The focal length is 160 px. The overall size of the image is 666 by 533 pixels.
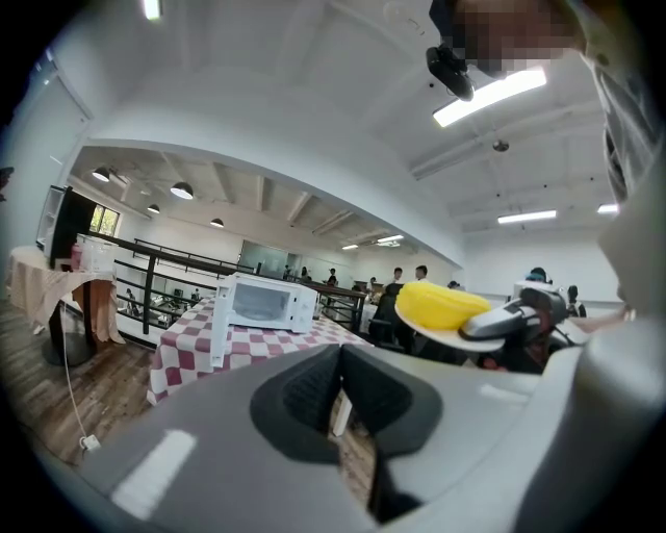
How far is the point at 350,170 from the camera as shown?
79.04 inches

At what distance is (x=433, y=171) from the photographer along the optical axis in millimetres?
2287

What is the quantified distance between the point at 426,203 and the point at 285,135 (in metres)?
2.826

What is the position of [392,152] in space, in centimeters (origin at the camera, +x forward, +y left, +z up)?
(238.7, -104.0, 206.9)

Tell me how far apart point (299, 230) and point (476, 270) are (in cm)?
582.7

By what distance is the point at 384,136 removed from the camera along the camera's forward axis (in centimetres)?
212.2

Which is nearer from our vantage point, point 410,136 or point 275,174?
point 275,174

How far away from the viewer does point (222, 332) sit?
36.0 cm

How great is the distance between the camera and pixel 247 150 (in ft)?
4.521

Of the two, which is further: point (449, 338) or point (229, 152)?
point (229, 152)

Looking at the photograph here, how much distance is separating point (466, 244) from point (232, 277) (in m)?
5.529

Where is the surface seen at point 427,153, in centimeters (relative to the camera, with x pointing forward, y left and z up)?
(219.9, -162.8, 201.0)

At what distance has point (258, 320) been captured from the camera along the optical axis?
29.42 inches

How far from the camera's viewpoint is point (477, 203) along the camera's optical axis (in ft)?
9.194

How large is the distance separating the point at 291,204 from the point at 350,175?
3.314 metres

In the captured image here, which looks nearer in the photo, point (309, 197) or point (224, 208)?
point (309, 197)

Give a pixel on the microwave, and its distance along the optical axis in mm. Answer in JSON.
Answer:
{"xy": [262, 302], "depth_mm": 949}

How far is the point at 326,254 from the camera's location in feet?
18.527
